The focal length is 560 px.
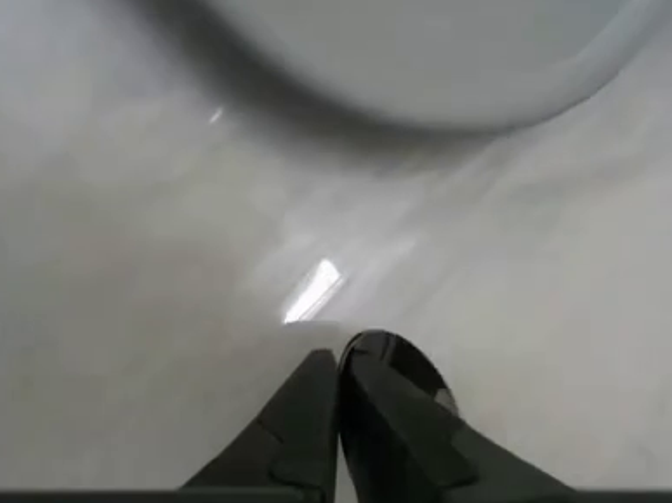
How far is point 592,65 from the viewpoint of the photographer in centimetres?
15.0

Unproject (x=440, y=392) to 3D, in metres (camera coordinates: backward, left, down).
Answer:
(-0.131, -0.024, 0.033)

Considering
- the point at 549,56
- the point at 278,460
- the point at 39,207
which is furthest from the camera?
the point at 549,56

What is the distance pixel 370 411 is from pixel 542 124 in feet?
0.343

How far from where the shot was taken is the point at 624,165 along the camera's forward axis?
0.162 meters

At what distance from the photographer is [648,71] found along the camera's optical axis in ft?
0.550

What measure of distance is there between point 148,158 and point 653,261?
0.451 feet

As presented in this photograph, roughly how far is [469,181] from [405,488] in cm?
9.5

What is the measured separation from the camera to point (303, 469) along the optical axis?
6.0cm

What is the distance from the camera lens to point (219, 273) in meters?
0.123

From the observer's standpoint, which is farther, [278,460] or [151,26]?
[151,26]

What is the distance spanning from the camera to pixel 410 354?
0.133 metres

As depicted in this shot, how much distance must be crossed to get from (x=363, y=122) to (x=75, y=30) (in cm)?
6.6

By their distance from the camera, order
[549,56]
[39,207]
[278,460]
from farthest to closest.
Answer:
[549,56]
[39,207]
[278,460]

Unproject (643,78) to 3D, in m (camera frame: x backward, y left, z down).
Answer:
(-0.167, -0.086, -0.048)

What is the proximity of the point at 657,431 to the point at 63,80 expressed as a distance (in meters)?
0.174

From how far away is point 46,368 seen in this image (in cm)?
11.0

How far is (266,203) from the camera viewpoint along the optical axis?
128mm

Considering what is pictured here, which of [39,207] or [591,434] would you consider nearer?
[39,207]

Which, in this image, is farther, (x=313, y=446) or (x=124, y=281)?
(x=124, y=281)

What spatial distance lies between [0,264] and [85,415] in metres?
0.036

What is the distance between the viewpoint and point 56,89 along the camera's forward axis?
11.5 centimetres

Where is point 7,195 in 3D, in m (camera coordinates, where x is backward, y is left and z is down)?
(-0.110, 0.068, -0.012)
